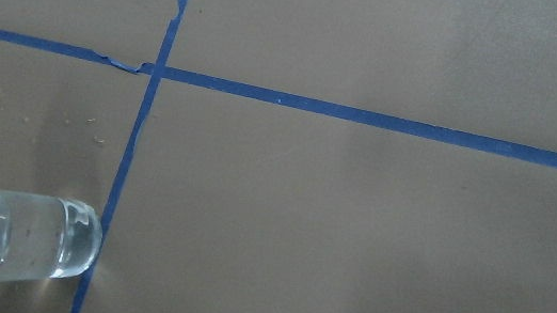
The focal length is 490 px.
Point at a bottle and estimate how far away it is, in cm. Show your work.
Pixel: (50, 236)
Edges: (51, 197), (51, 277)
Apparent size = 277 − 197 = 80 px
Real size ≈ 5.8 cm
Distance = focal length × real size / apparent size = 490 × 5.8 / 80 = 35.5 cm
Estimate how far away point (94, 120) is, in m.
0.416
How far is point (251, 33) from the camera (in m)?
0.399
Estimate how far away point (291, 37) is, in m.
0.389
